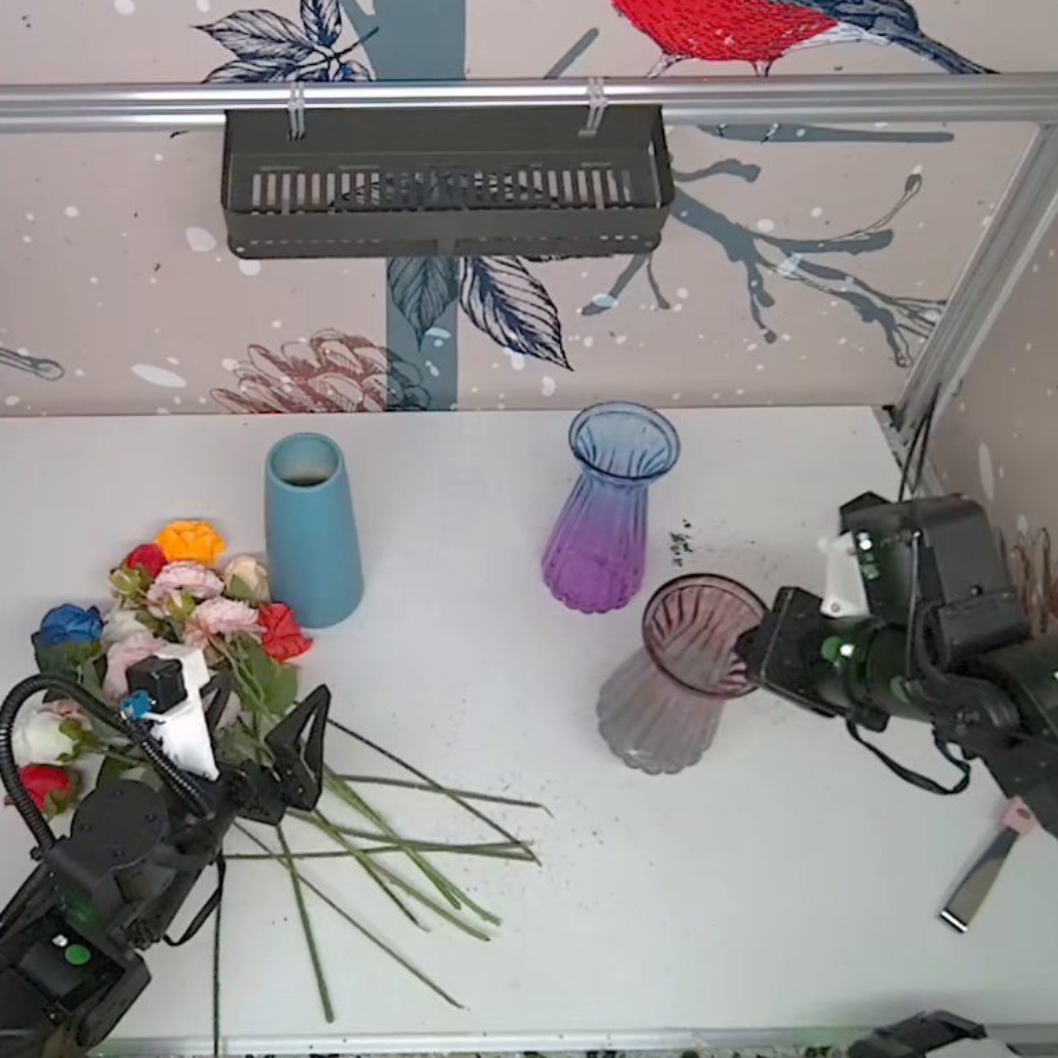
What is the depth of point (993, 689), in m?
0.489
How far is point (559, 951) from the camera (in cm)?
85.0
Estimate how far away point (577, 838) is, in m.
0.905
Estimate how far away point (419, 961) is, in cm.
83.1
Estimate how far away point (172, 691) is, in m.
0.673
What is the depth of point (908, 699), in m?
0.528
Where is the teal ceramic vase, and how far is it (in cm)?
(318, 545), 93.3 cm
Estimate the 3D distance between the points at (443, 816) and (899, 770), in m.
0.431
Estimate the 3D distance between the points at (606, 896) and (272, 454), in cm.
48.9
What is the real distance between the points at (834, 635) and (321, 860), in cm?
48.4
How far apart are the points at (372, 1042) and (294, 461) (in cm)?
49.8
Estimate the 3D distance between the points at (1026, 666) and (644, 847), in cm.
47.5
